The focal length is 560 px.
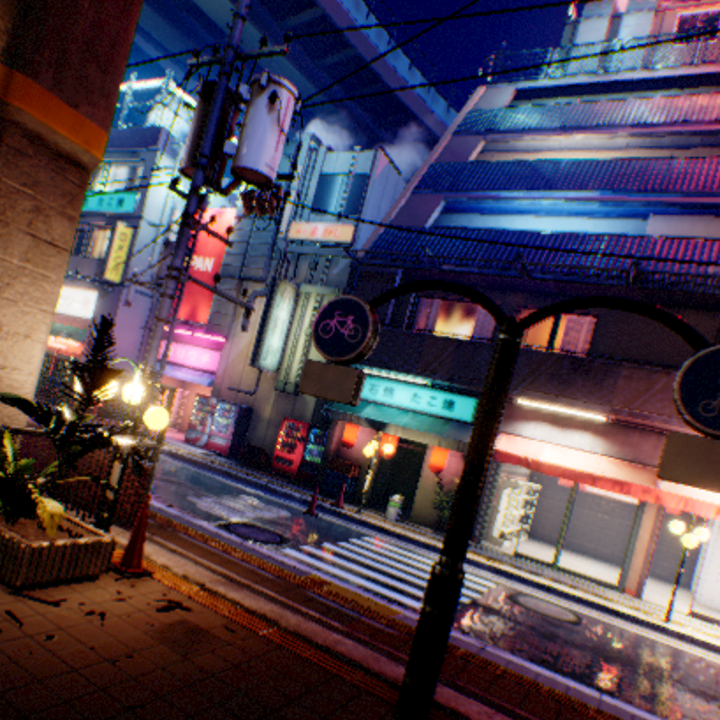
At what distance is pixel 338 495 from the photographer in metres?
15.8

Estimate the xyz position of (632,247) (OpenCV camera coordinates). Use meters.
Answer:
(6.81, -2.75, 15.45)

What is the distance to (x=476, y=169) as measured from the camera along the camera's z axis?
20033 millimetres

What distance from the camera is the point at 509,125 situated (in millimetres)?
21598

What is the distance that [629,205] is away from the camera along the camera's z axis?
17.0m

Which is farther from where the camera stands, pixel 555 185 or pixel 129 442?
pixel 555 185

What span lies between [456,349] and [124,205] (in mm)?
17089

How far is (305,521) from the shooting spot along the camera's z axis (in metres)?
13.5

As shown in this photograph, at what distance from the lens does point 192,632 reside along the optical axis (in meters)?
4.77

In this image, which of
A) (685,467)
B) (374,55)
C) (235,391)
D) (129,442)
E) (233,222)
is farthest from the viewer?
(374,55)

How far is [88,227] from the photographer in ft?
87.2

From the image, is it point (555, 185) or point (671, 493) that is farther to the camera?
point (555, 185)

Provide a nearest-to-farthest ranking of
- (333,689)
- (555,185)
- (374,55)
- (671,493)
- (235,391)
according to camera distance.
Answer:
(333,689) → (671,493) → (555,185) → (235,391) → (374,55)

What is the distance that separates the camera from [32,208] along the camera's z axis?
20.8ft

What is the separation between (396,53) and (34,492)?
41.0 meters

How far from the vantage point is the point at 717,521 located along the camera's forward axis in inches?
651

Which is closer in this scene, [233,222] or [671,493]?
[671,493]

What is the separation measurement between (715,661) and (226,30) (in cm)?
3752

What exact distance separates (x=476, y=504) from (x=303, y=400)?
1727cm

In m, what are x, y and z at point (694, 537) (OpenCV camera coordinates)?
(6.78, 3.70, 11.99)

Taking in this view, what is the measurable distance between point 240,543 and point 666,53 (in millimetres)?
23299

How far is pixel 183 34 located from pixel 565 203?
29.7 m

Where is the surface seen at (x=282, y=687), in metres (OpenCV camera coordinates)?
(-0.63, 2.65, 4.27)
